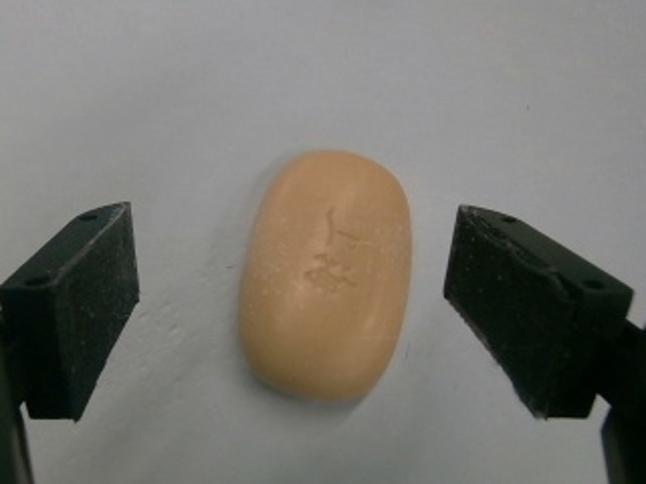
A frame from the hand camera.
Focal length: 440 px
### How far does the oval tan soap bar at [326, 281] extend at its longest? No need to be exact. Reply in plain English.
around 87mm

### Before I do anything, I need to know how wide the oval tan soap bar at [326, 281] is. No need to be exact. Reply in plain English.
55mm wide.

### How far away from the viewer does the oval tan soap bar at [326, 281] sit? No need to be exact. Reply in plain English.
Approximately 142mm.

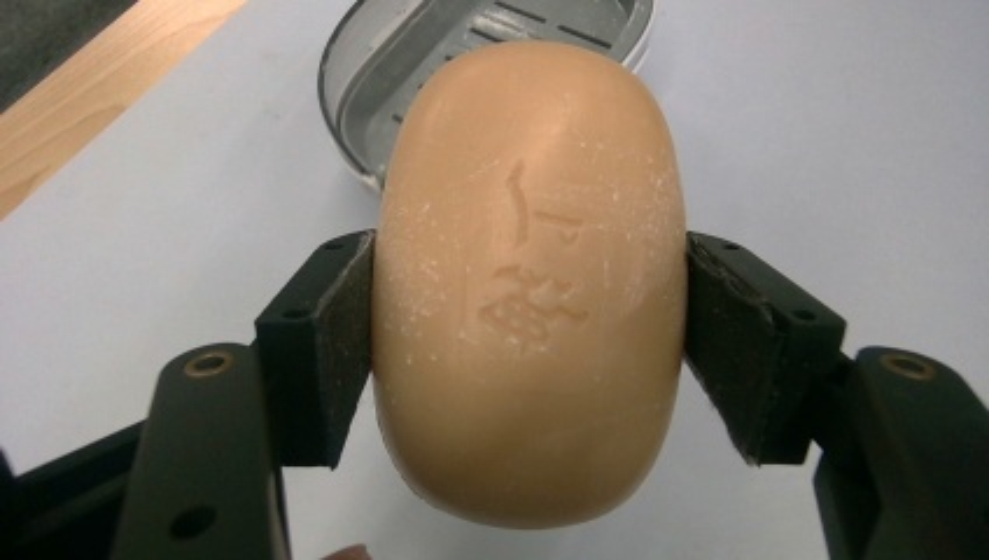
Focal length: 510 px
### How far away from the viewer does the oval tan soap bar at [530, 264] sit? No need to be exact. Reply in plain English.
Approximately 80mm.

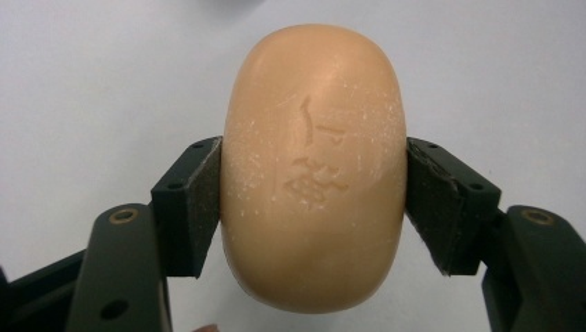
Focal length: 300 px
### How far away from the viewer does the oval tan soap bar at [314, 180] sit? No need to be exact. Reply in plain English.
Approximately 79mm.

